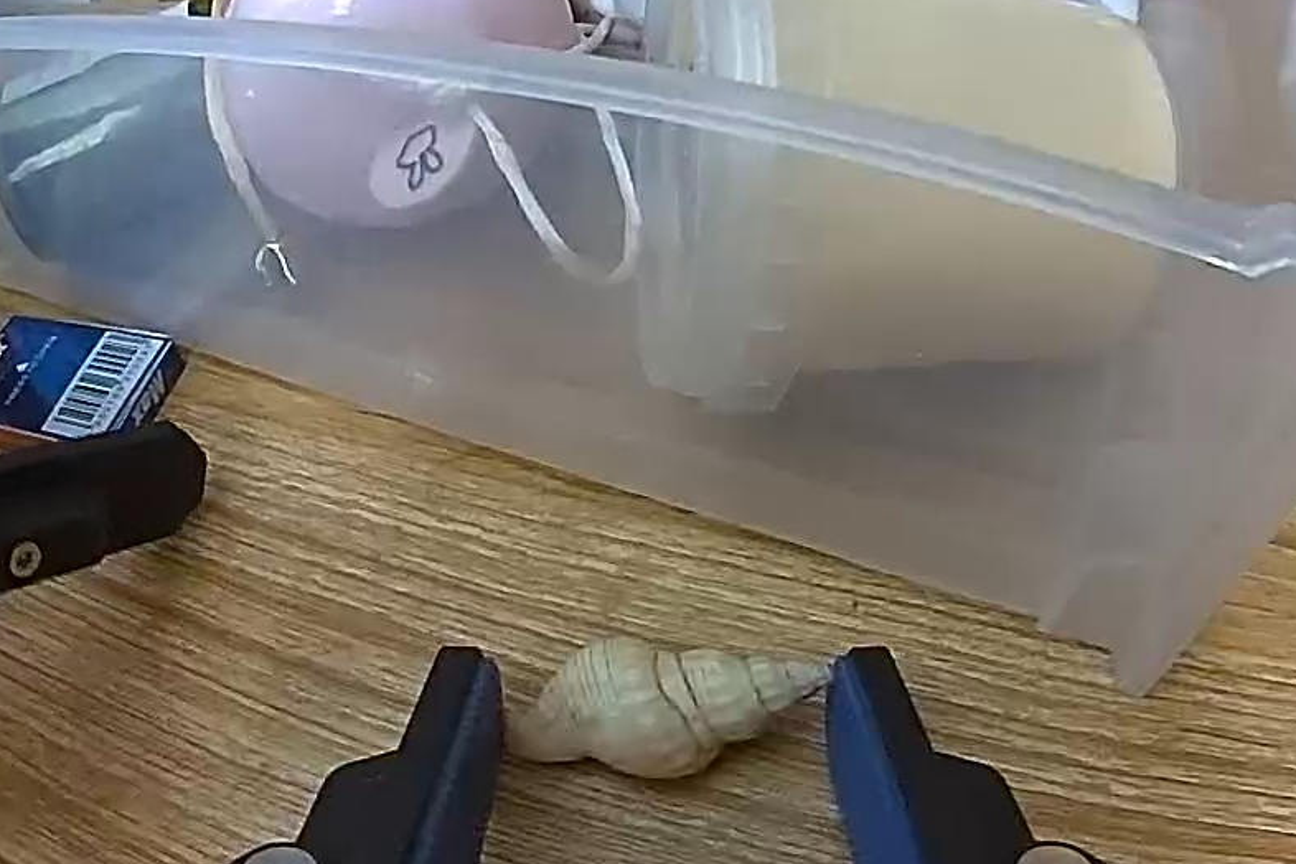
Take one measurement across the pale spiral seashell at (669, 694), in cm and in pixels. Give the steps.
Real size: about 1.6 cm
Edges: (660, 779), (674, 648)
Size in the image = sqrt((674 - 660)^2 + (779 - 648)^2) = 132 px
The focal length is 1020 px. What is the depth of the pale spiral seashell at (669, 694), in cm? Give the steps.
Distance from the camera = focal length * real size / size in the image = 1020 * 1.6 / 132 = 12.4 cm
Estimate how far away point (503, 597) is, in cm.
14.3
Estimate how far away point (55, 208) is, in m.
0.15
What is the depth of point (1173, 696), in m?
0.12
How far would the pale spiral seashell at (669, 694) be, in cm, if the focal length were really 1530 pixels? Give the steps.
Distance from the camera = focal length * real size / size in the image = 1530 * 1.6 / 132 = 18.5 cm
